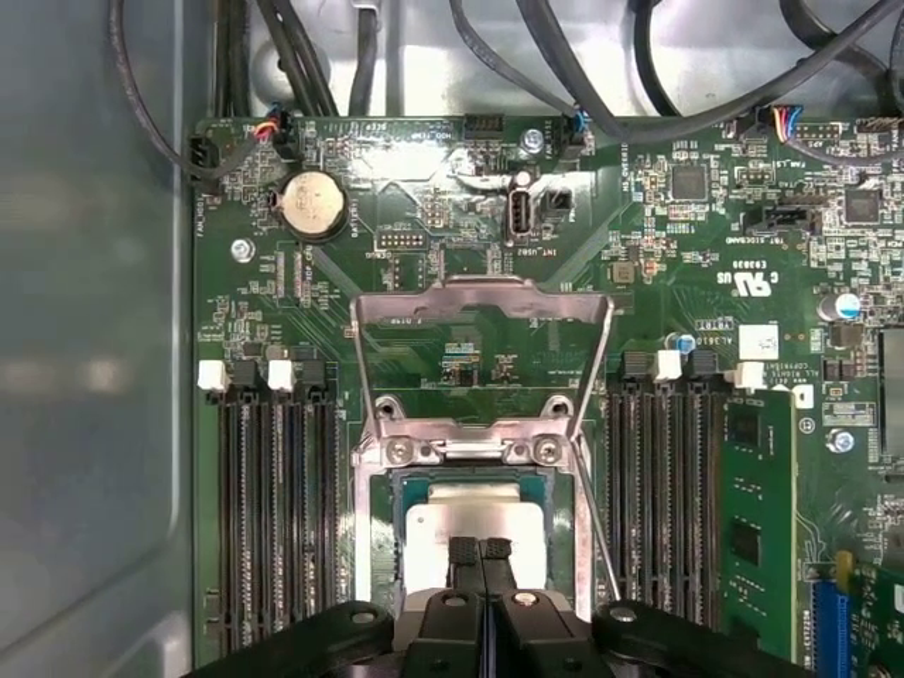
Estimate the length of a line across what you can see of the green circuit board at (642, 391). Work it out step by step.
Actual size ≈ 20.3 cm
Endpoints: (249, 389), (882, 393)
Size in pixels = √((882 − 249)² + (393 − 389)²) = 633 px
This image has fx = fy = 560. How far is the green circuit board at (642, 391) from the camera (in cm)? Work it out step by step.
Distance from the camera = focal length × actual size ÷ size in pixels = 560 × 20.3 ÷ 633 = 18.0 cm
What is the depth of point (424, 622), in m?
0.10
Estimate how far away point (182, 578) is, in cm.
17.5
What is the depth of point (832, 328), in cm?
18.2
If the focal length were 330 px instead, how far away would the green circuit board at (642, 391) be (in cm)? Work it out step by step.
Distance from the camera = focal length × actual size ÷ size in pixels = 330 × 20.3 ÷ 633 = 10.6 cm
